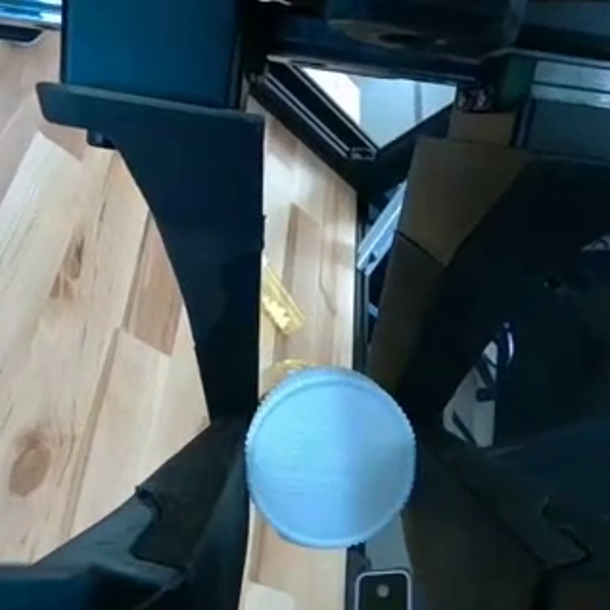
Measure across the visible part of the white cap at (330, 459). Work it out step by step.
Actual span ~ 2.7 cm
Endpoints: (330, 369), (330, 547)
Span in pixels = 547 - 369 = 178 px
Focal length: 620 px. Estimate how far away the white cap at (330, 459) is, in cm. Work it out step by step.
Depth = focal length * actual span / span in pixels = 620 * 2.7 / 178 = 9.4 cm
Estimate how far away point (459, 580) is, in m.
0.078
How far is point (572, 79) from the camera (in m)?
0.099
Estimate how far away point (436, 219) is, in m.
0.119
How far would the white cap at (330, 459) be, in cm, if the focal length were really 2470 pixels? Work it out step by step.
Depth = focal length * actual span / span in pixels = 2470 * 2.7 / 178 = 37.5 cm
